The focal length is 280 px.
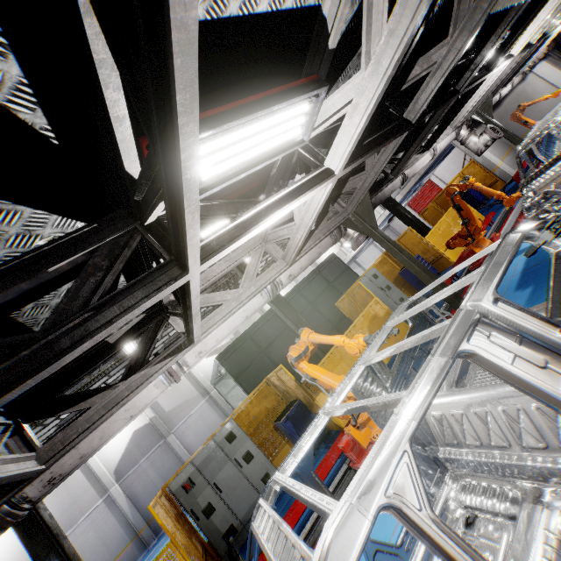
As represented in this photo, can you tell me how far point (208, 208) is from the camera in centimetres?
255

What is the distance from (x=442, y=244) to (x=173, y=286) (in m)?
12.1

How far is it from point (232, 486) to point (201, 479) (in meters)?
0.82

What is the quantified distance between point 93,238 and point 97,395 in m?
2.22

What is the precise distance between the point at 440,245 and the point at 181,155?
1238cm

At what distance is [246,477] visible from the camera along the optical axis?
23.9 feet

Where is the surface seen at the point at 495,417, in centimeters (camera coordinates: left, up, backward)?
(-176, -112, -229)

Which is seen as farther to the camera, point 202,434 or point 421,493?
point 202,434

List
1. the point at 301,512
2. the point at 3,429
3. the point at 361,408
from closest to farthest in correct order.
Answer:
1. the point at 361,408
2. the point at 3,429
3. the point at 301,512

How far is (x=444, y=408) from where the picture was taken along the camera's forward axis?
9.02 feet

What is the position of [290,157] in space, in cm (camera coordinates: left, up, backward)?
(-11, 139, -316)

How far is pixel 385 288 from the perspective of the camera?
11344mm

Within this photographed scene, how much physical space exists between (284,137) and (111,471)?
23406 millimetres

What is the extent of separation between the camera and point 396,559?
2.37 m

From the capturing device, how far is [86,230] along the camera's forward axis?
2125mm

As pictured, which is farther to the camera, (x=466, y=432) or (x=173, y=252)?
(x=466, y=432)

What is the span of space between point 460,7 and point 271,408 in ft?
31.0

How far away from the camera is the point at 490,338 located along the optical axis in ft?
5.24

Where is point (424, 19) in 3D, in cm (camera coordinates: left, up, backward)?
(-176, 317, -341)

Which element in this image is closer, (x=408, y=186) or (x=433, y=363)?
(x=433, y=363)

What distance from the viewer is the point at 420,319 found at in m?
3.60

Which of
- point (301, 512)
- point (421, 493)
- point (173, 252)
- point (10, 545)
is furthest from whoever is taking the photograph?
point (10, 545)

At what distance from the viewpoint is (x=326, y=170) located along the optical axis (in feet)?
10.5
